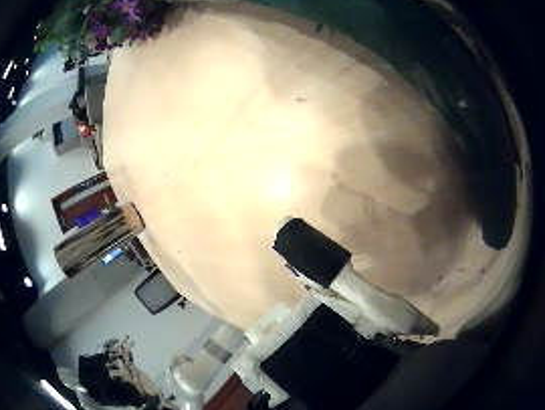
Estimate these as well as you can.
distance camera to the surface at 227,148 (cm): 10.9
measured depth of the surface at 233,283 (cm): 21.7
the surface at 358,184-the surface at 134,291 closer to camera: surface at 358,184
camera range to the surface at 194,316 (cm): 176.9
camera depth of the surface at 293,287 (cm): 15.2
